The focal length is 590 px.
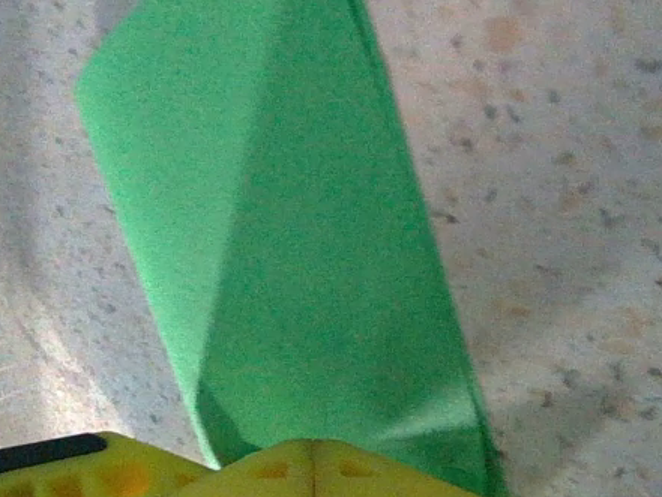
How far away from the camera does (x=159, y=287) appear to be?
0.492 ft

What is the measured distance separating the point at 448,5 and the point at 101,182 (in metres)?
0.12

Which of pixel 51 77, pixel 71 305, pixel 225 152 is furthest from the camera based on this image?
pixel 71 305

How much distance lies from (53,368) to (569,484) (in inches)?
9.08

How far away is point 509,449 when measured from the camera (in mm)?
84

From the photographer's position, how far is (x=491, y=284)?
7.9 cm

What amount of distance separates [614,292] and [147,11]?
0.10 metres

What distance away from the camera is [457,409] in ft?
0.29

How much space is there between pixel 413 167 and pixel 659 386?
40 millimetres

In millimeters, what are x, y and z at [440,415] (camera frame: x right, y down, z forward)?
(17, 26, 91)

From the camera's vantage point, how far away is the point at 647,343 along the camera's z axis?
0.07m

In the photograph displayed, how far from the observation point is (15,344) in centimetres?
29.0

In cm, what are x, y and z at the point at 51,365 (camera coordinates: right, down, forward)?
(-12.2, 5.1, 25.0)

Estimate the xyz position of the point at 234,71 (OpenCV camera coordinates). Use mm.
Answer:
(-17, -32, 104)

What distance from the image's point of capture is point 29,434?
0.33 metres

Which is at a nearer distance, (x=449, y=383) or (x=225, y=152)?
(x=449, y=383)

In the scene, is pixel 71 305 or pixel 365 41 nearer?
pixel 365 41

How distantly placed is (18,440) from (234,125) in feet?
1.10

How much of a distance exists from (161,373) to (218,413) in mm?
30

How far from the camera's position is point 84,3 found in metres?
0.14

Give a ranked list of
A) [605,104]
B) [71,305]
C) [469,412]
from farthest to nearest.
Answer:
[71,305], [469,412], [605,104]

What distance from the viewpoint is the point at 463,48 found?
73 mm
